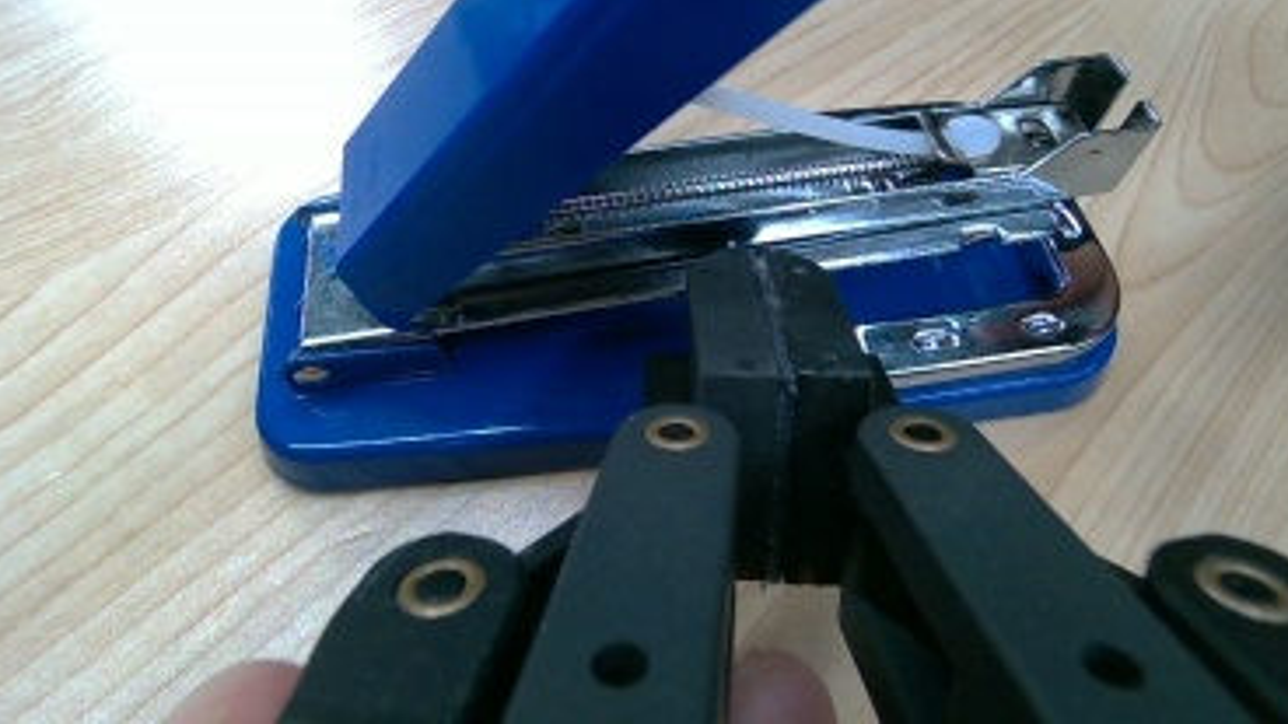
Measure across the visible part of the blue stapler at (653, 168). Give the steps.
True size ≈ 12.5 cm
Opposite edges: (320, 199), (1156, 123)
Apparent size = √((1156 - 320)² + (199 - 123)²) = 839 px
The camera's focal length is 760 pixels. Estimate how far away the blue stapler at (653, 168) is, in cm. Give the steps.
Distance from the camera = focal length · true size / apparent size = 760 · 12.5 / 839 = 11.3 cm
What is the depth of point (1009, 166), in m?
0.111
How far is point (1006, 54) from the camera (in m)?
0.176
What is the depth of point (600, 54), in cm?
6.8
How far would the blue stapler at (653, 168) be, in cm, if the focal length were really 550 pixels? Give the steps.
Distance from the camera = focal length · true size / apparent size = 550 · 12.5 / 839 = 8.2 cm
